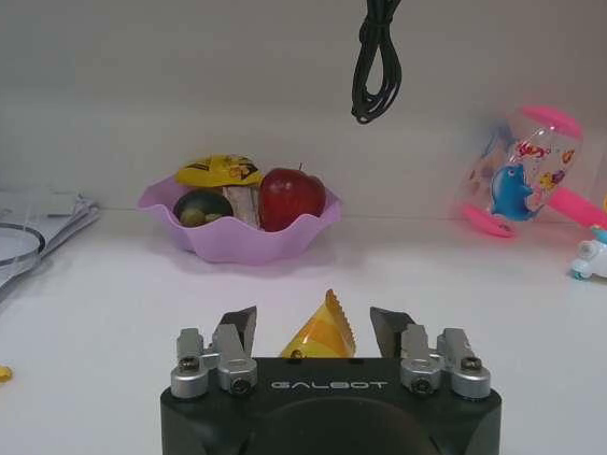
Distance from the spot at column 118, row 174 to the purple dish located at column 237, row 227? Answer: The segment joining the purple dish located at column 237, row 227 and the spot at column 118, row 174 has a length of 10.0 inches.
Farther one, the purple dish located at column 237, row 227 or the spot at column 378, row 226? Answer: Of the two, the purple dish located at column 237, row 227 and the spot at column 378, row 226, the farther is the spot at column 378, row 226.
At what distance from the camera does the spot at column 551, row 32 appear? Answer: The range from the camera to the spot at column 551, row 32 is 22.2 inches.
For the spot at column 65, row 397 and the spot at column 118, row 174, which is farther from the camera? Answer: Of the spot at column 65, row 397 and the spot at column 118, row 174, the camera is farther from the spot at column 118, row 174.
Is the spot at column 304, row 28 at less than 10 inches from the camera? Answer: nope
